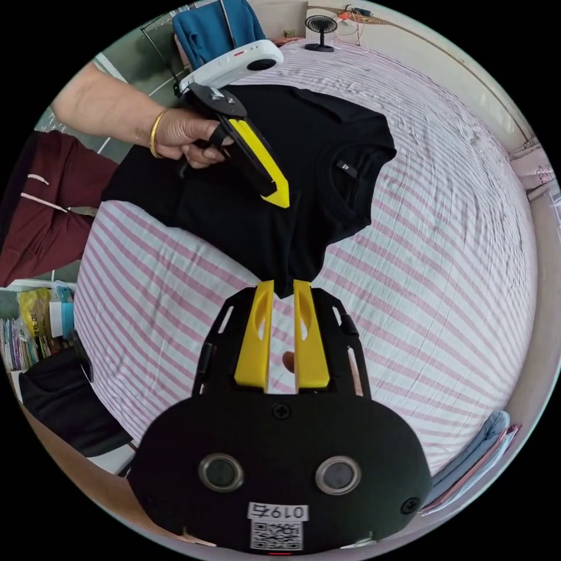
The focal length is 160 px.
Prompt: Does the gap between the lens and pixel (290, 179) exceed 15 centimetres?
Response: yep

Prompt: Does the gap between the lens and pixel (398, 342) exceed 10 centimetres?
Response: yep

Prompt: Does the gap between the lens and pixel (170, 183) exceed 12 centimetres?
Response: yep

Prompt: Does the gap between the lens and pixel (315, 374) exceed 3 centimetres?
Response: yep

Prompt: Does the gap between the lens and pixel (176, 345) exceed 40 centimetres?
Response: nope

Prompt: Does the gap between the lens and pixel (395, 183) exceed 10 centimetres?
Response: yep

